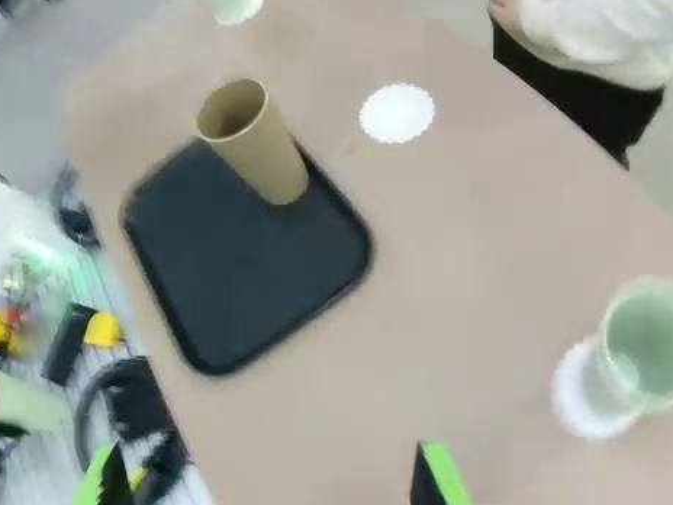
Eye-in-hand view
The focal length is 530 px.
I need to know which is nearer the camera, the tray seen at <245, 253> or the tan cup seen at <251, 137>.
tan cup
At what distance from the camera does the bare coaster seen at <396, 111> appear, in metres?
0.630
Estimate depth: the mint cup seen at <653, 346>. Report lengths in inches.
14.5
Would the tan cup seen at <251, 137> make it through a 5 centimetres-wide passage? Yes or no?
no
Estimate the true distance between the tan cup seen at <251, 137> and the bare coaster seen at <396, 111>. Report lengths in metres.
0.233
